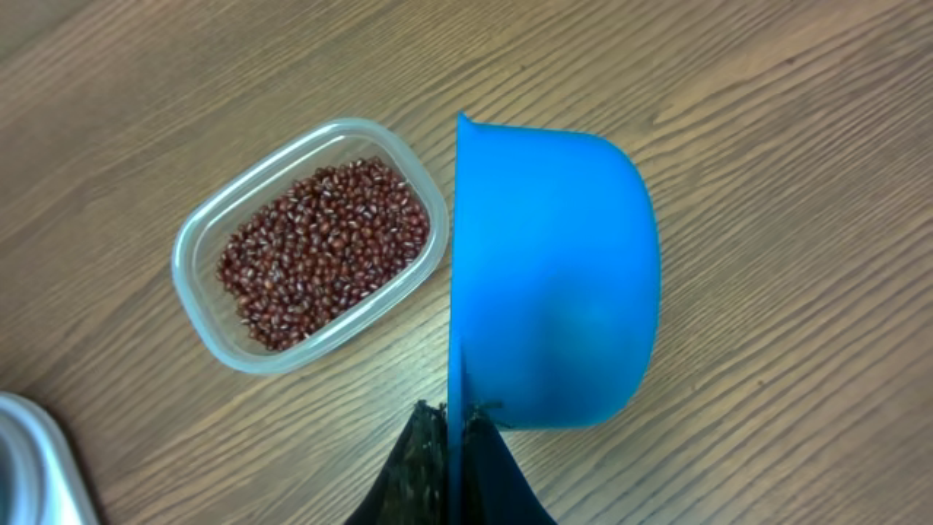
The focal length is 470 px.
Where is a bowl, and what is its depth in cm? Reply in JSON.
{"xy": [347, 139], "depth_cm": 29.9}
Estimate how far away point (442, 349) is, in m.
0.329
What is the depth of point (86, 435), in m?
0.338
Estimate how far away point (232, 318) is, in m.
0.294
